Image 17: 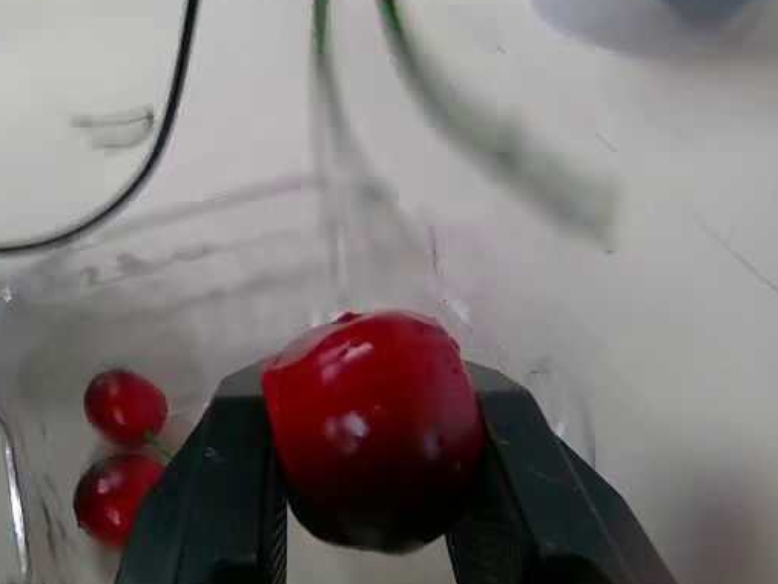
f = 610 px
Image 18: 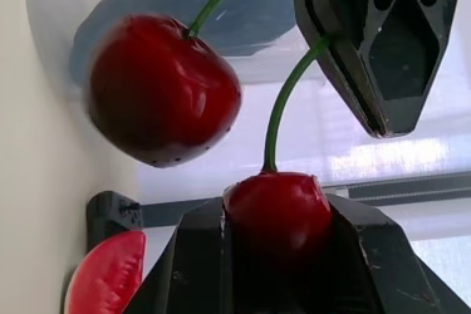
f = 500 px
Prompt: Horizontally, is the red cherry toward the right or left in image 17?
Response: left

